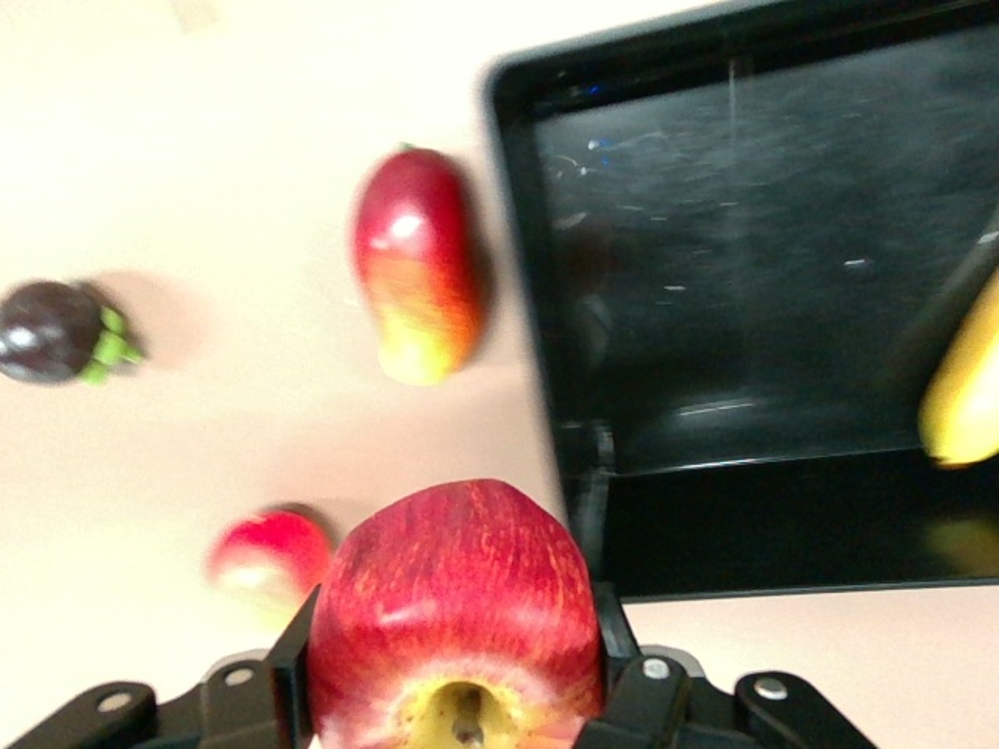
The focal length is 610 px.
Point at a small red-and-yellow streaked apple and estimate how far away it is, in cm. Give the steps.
Location: (455, 599)
Endpoints: (314, 614), (595, 614)
Size in pixels = 595 − 314 = 281 px
Real size ≈ 5.8 cm
Distance = focal length × real size / size in pixels = 610 × 5.8 / 281 = 12.6 cm
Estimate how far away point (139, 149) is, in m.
0.339
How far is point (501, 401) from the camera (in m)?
0.370
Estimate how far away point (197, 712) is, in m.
0.103
